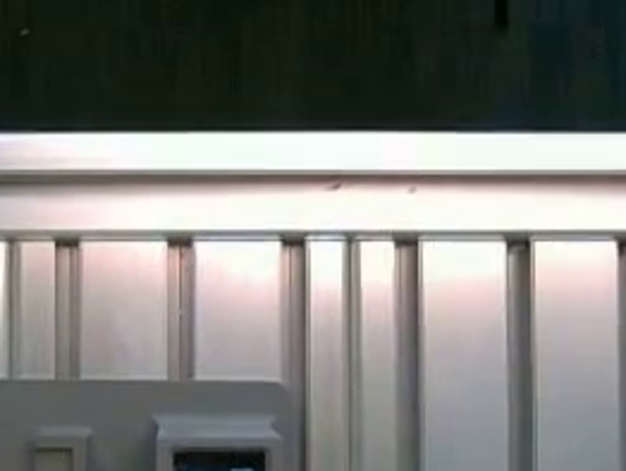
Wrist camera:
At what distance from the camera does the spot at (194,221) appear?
About 33.1 cm from the camera.
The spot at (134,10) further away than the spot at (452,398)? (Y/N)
Y
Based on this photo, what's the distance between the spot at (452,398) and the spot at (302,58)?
About 88.9 cm apart.
